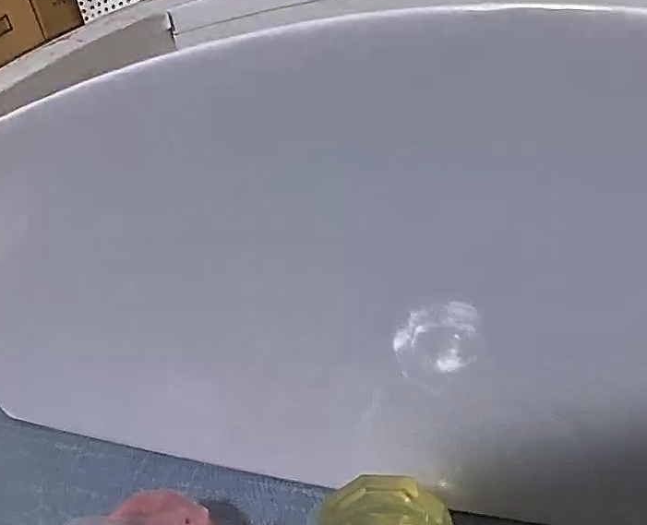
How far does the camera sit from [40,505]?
172 millimetres

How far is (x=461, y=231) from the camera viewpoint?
8.3 cm

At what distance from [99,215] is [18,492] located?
13.4cm

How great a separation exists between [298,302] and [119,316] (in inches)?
2.03

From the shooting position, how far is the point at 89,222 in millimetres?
114

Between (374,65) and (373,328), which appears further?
(373,328)

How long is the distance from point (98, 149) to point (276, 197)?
37 millimetres

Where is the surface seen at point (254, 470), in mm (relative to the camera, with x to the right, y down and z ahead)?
(-21, 60, 158)

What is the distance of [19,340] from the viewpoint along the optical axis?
0.537 ft

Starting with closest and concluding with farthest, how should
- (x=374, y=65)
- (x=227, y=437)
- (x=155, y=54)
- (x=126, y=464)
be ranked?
(x=374, y=65) → (x=227, y=437) → (x=126, y=464) → (x=155, y=54)

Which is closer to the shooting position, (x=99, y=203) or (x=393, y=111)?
(x=393, y=111)

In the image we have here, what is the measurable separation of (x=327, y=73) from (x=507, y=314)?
0.155ft

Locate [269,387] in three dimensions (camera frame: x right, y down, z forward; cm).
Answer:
(-1.2, 2.8, 12.7)

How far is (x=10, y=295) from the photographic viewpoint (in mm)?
147

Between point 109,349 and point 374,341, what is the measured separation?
0.077 m

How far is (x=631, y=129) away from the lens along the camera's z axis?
64mm

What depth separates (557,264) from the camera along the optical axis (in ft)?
0.263

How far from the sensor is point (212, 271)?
0.109 m

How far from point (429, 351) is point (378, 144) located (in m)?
0.041

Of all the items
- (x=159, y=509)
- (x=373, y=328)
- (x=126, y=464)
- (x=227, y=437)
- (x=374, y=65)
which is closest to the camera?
(x=374, y=65)

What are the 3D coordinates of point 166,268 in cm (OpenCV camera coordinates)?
(-3.2, 0.0, 11.4)

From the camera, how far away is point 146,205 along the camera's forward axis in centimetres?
10.5

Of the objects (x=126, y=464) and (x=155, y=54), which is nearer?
(x=126, y=464)
